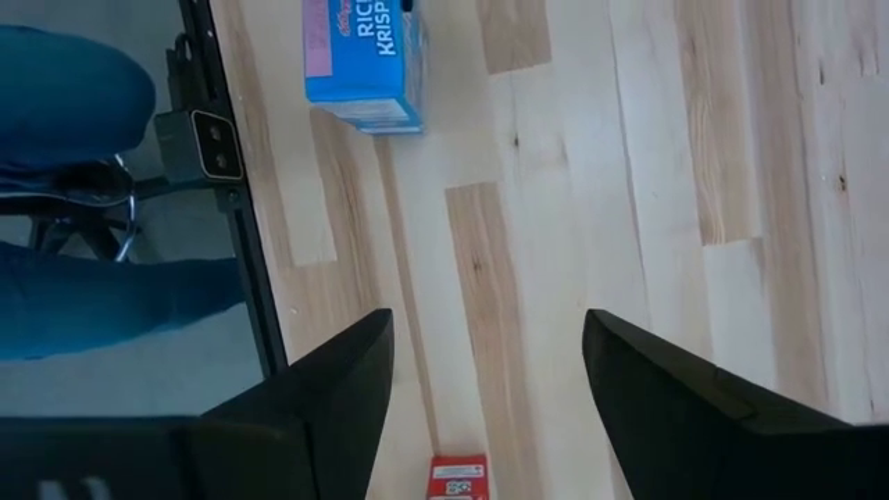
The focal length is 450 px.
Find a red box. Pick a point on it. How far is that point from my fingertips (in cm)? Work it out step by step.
Where the fingertips would meet: pixel (493, 329), depth ~ 10.9 cm
Red box: pixel (459, 472), depth ~ 32.6 cm
Forward = object depth - fingertip depth = 32.6 - 10.9 = 21.7 cm
Right of the fingertips ~ -0.4 cm
Down from the fingertips ~ 14.1 cm
Total distance = sqrt(forward**2 + right**2 + down**2) = sqrt(21.7**2 + (-0.4)**2 + 14.1**2) = 25.9 cm
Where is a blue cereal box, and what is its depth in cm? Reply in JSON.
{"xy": [363, 34], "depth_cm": 19.5}
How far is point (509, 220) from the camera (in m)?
0.327
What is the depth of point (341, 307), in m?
0.339
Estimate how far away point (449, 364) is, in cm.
34.1
